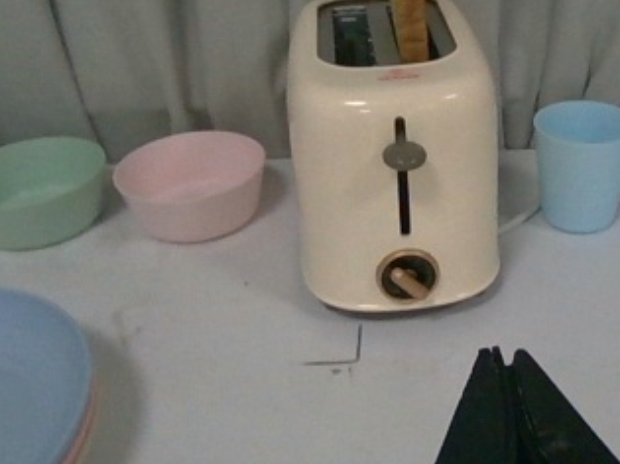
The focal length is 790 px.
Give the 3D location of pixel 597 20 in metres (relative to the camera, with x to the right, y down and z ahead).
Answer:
(0.234, -0.173, 0.609)

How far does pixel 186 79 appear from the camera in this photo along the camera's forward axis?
2.213 ft

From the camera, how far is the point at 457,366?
1.554ft

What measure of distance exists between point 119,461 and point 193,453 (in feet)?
0.132

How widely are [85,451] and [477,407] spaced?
37.4 centimetres

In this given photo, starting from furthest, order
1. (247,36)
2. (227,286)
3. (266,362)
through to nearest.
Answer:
1. (247,36)
2. (227,286)
3. (266,362)

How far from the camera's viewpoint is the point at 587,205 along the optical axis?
1.854 feet

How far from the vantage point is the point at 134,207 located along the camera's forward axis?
60.7 centimetres

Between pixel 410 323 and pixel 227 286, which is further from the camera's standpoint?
pixel 227 286

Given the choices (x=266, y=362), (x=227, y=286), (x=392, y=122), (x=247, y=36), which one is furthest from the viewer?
(x=247, y=36)

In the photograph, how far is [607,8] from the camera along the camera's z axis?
0.602 m

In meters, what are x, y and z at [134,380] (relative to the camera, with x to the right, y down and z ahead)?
(-0.105, 0.090, 0.498)

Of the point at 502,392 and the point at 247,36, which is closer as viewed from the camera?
the point at 502,392

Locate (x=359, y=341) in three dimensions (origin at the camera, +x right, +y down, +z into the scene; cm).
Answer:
(3.2, 6.9, 50.2)

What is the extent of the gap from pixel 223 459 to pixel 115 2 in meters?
0.379

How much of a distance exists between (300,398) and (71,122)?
0.370 meters

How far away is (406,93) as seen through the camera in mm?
437

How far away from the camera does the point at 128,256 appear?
24.20 inches

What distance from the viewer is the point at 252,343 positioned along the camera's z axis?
0.513m

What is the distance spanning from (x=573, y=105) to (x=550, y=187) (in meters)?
0.073

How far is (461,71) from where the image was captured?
450 mm

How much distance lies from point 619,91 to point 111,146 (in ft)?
1.492

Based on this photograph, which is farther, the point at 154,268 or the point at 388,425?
the point at 154,268
